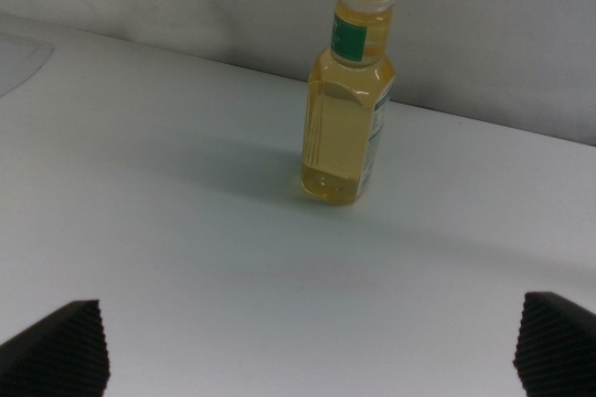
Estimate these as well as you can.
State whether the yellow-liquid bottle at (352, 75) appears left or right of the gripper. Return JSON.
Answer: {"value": "right"}
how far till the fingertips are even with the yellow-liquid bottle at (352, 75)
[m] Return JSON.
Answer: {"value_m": 0.269}
